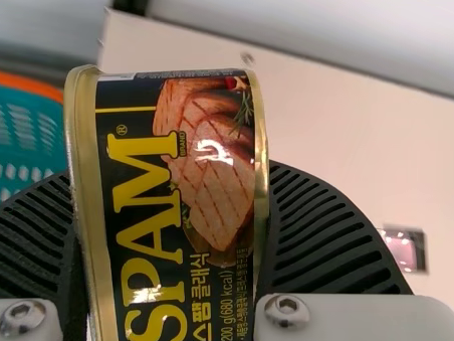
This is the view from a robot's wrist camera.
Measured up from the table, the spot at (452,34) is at 0.057 m.
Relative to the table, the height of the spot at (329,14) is 0.031 m.
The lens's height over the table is 0.390 m.
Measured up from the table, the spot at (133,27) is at 0.000 m.
